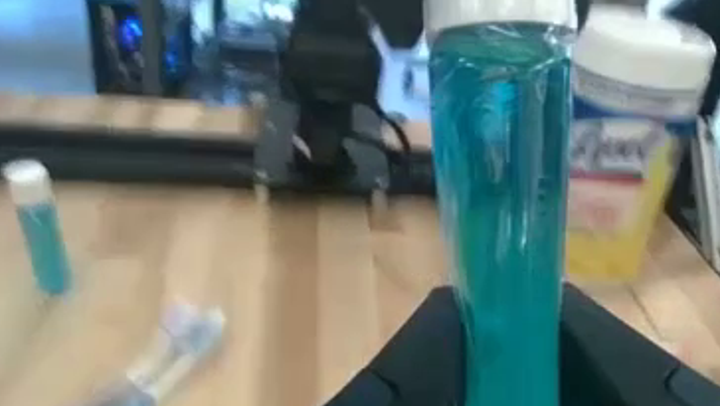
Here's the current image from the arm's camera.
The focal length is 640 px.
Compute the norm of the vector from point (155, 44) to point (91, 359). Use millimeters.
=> 1641 mm
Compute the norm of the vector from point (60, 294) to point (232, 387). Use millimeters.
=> 153 mm
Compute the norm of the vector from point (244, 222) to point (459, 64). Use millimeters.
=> 493 mm
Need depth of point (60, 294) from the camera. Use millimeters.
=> 476 mm
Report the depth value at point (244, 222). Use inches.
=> 22.4 in
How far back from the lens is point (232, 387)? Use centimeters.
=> 41.0 cm
